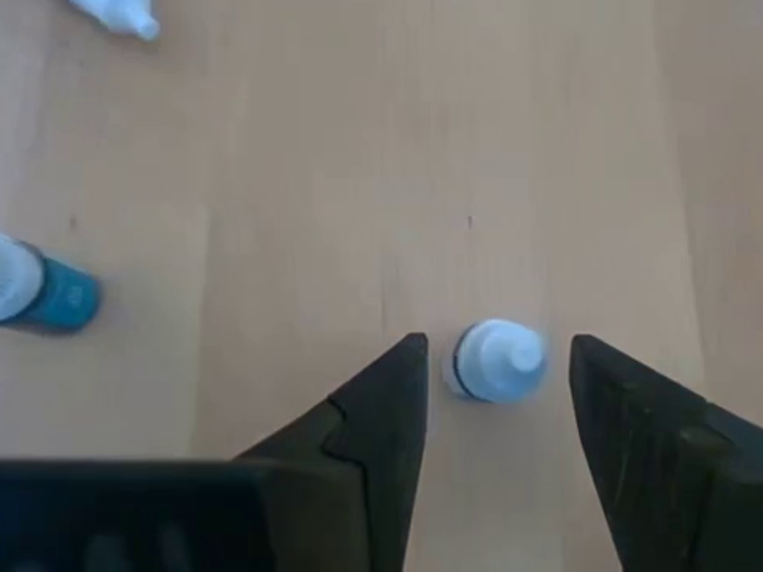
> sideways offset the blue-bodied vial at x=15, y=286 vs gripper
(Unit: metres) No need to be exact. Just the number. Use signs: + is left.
0.09
